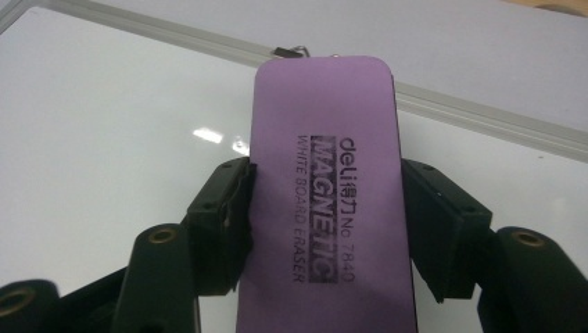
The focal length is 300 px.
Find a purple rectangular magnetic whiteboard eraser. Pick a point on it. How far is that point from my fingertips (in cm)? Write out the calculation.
Where the fingertips would meet: at (317, 183), depth ≈ 11.2 cm
Purple rectangular magnetic whiteboard eraser: at (327, 275), depth ≈ 7.7 cm
Forward = object depth - fingertip depth = 7.7 - 11.2 = -3.5 cm
Right of the fingertips ≈ 0.0 cm
Down from the fingertips ≈ 2.1 cm
Total distance = √(forward² + right² + down²) = √((-3.5)² + 0.0² + 2.1²) = 4.1 cm
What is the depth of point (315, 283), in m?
0.077
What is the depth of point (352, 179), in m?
0.084
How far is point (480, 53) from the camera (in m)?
0.195
